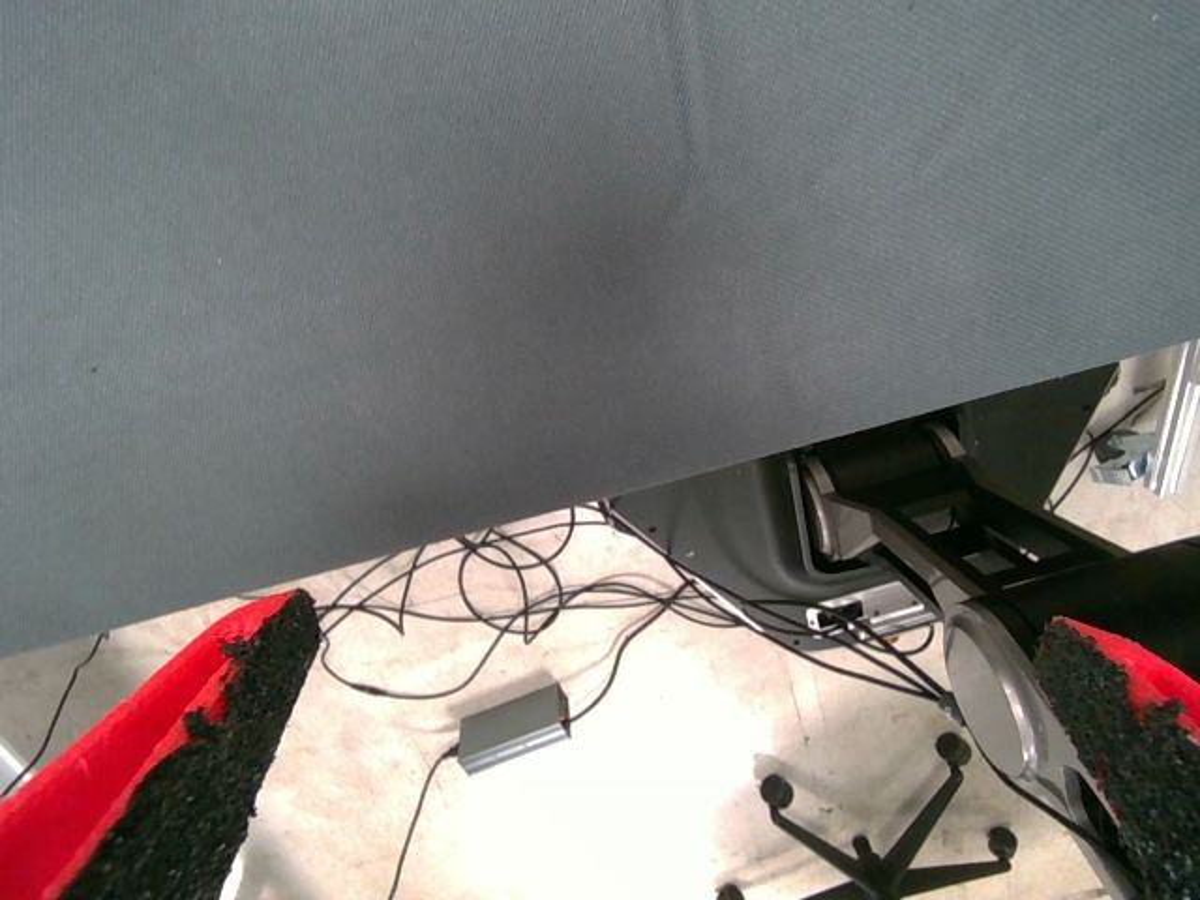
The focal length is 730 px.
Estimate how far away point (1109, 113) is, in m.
0.139
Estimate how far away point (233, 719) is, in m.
0.074
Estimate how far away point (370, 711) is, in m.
1.275
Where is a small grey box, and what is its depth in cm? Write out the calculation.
Location: (512, 726)
Edges: (455, 751), (567, 707)
Apparent size = √((567 − 455)² + (751 − 707)²) = 120 px
True size ≈ 20.9 cm
Depth = focal length × true size ÷ apparent size = 730 × 20.9 ÷ 120 = 127.1 cm
